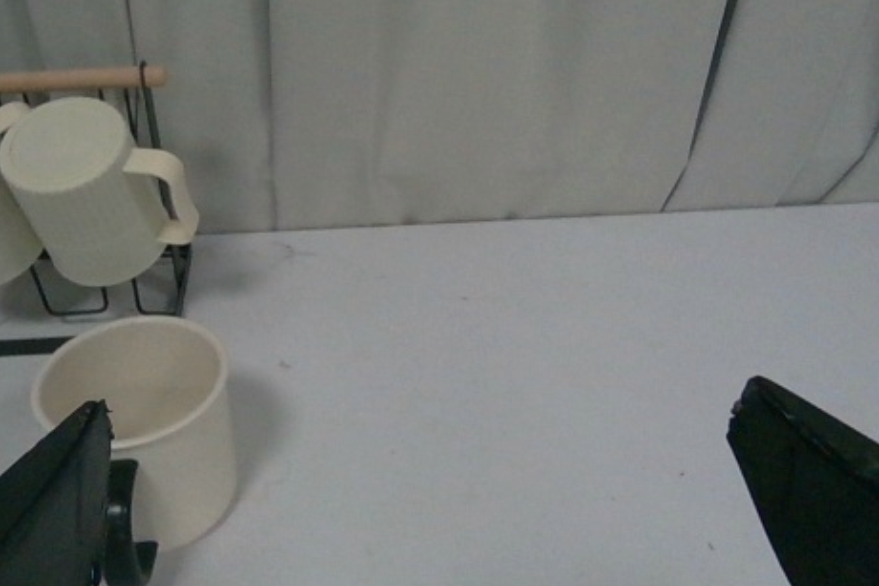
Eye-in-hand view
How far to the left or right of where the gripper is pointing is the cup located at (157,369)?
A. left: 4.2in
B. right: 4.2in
A.
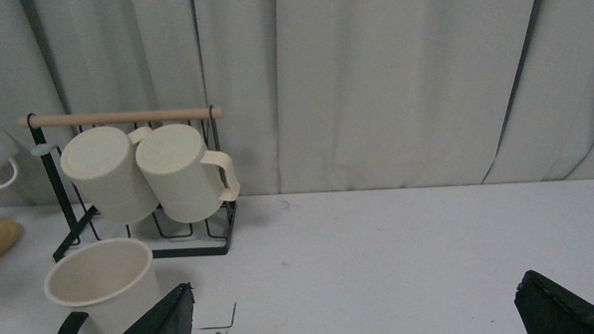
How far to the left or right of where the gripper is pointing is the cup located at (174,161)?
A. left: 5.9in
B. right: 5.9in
A.
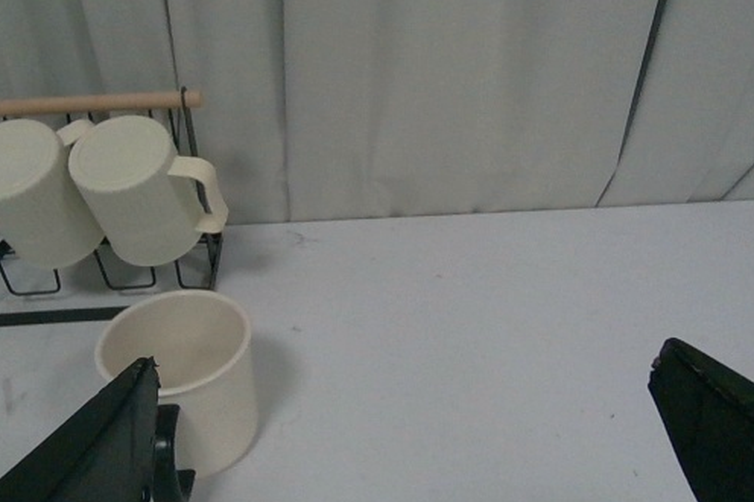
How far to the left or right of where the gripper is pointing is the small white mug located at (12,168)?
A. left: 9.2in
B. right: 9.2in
A.
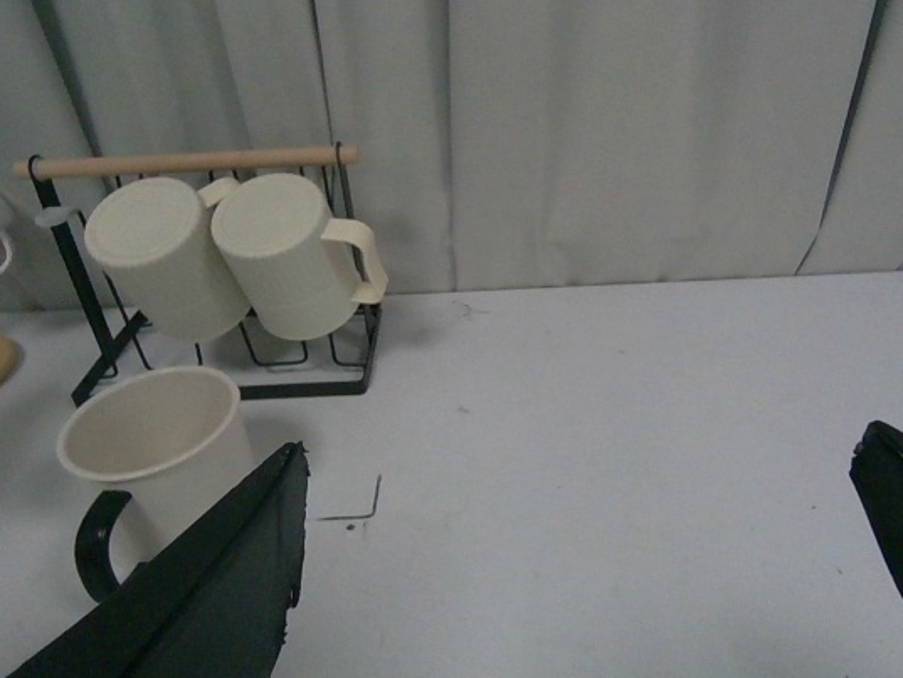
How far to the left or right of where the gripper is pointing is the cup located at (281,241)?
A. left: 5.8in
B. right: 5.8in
A.
